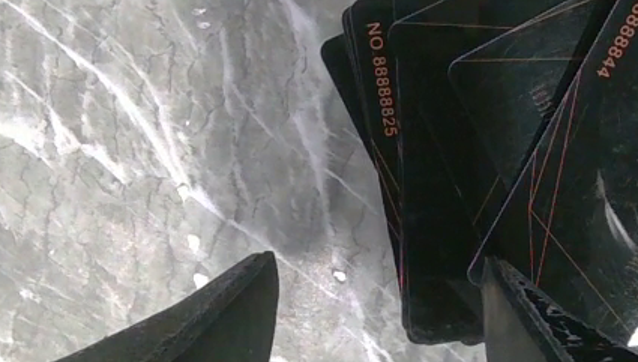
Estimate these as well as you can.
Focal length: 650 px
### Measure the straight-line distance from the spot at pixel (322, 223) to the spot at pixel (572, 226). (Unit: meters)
0.059 m.

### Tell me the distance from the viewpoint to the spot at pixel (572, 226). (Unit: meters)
0.136 m.

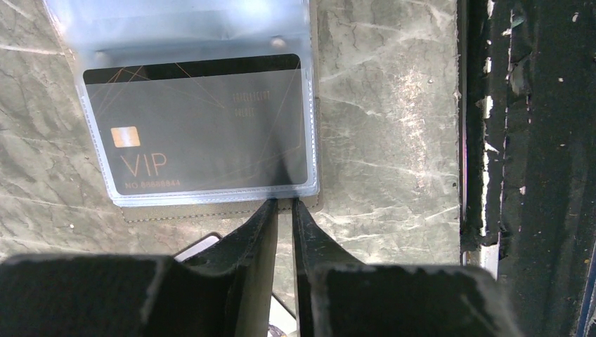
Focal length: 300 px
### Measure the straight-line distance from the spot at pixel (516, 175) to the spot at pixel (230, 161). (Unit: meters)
0.139 m.

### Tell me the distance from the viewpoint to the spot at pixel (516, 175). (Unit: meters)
0.149 m.

